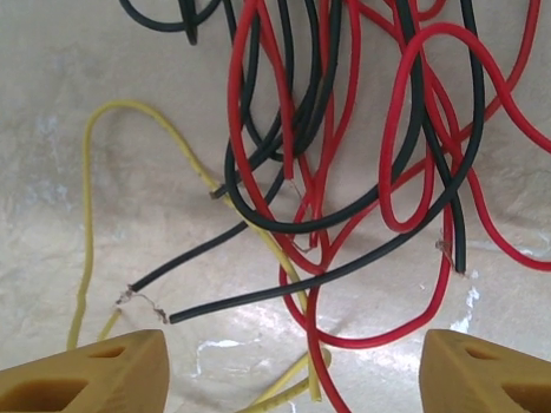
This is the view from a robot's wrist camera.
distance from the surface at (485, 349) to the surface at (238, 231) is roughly twelve centimetres
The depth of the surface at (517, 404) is seven centimetres.
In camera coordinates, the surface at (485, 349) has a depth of eight centimetres.
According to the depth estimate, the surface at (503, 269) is sixteen centimetres from the camera.
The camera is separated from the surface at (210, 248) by twenty centimetres.
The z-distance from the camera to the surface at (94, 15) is twenty-one centimetres.
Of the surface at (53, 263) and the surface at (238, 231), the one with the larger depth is the surface at (53, 263).
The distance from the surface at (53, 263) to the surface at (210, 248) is nine centimetres.
